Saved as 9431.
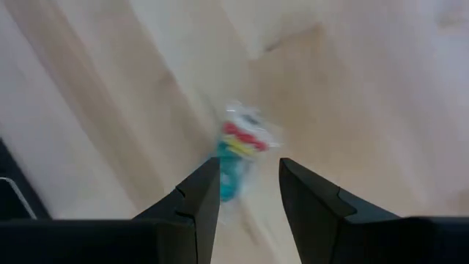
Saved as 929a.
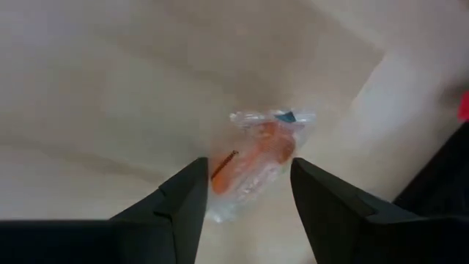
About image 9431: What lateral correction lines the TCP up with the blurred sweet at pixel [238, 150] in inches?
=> left by 0.3 inches
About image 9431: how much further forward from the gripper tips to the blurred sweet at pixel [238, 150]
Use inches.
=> ~1.3 inches
